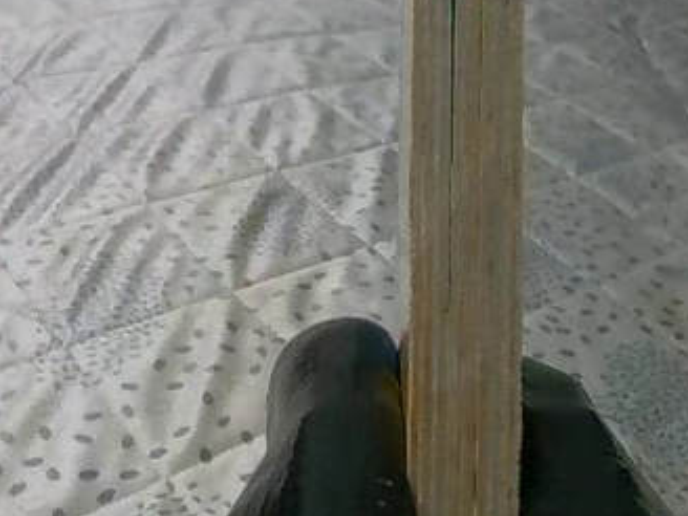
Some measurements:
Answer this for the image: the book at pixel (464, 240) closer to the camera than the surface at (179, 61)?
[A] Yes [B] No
[A]
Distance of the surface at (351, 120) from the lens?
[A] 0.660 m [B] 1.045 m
[A]
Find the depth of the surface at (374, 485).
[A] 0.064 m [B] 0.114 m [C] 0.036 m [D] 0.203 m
[A]
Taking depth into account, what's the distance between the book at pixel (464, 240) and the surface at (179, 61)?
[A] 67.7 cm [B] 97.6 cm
[A]
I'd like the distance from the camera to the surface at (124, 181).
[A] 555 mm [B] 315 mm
[A]
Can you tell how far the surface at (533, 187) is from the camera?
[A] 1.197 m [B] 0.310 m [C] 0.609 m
[C]
